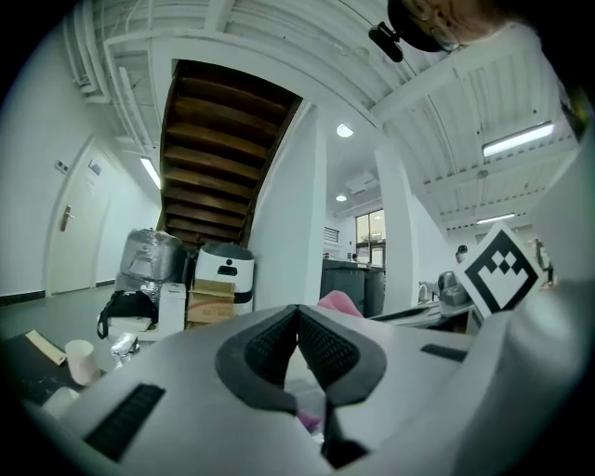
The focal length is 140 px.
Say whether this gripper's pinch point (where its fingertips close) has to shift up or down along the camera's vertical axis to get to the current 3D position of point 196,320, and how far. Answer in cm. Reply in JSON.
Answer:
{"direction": "down", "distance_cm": 50.3}

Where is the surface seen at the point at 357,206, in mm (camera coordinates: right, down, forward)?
(3110, -1518, 6849)

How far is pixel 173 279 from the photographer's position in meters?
1.00

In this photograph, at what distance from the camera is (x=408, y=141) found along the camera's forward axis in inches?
53.29

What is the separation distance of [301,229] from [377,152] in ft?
4.61

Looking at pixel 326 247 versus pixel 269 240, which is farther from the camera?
pixel 326 247

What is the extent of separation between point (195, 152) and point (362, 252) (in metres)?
6.90

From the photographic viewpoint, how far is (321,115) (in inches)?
38.95

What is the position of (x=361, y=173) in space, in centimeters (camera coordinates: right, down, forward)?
(264.2, -260.1, 523.4)

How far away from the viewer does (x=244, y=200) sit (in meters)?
1.87

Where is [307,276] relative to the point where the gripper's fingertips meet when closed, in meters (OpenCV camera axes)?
(0.042, 0.149, 0.574)

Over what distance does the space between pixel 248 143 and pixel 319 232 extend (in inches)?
52.09

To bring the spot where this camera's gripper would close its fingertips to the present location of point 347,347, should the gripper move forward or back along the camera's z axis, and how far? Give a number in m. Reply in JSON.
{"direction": "back", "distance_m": 0.055}

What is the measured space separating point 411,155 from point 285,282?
7.760ft

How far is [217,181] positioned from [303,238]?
1454mm

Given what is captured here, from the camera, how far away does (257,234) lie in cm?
187.8

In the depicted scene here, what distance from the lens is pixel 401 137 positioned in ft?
4.33

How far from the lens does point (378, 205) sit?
6.21m

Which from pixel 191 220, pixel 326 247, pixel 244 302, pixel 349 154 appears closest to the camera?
pixel 244 302

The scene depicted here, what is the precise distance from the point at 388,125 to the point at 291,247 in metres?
1.80

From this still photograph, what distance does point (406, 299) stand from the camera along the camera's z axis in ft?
2.92

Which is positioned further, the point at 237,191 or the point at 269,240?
the point at 237,191

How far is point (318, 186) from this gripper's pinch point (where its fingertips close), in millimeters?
799

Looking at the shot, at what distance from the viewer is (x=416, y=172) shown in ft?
5.91

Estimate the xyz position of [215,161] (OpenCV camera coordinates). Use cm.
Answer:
(-92.1, -84.3, 133.9)

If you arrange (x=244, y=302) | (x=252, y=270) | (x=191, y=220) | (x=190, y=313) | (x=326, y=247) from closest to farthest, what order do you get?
(x=190, y=313) → (x=244, y=302) → (x=252, y=270) → (x=191, y=220) → (x=326, y=247)

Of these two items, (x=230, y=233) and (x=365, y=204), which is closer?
(x=230, y=233)
